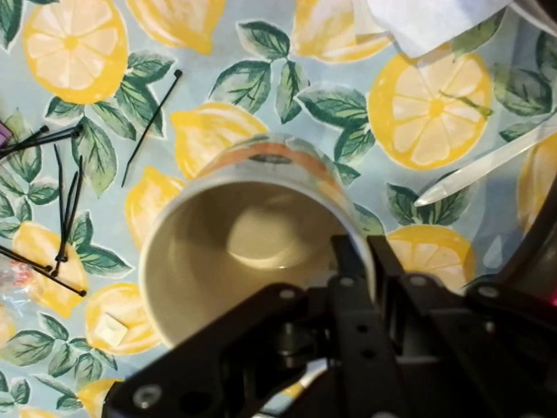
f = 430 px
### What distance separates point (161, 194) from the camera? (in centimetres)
approximately 33.0 cm

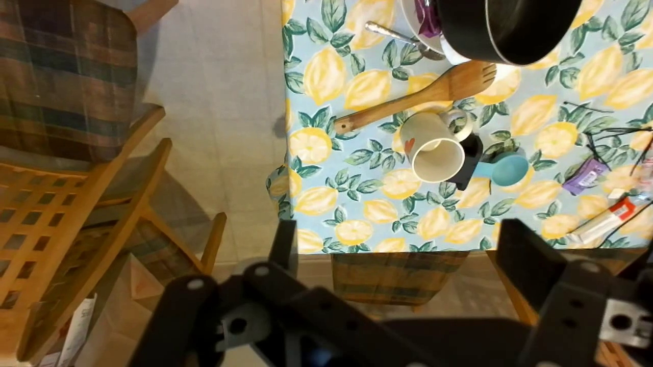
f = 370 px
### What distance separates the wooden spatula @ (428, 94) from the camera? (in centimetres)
approximately 60.7 cm

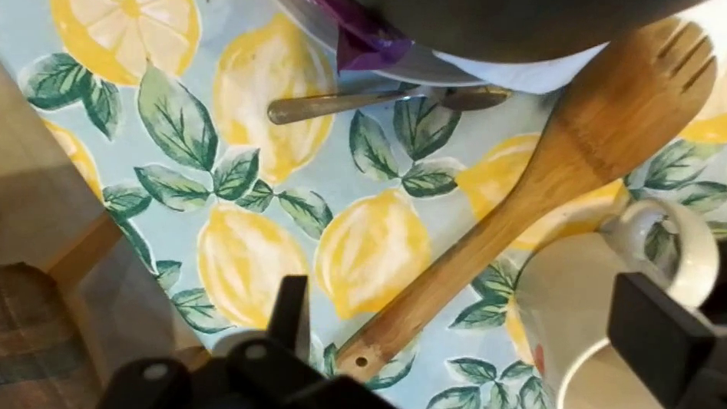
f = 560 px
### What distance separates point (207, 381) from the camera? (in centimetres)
approximately 11.2 cm

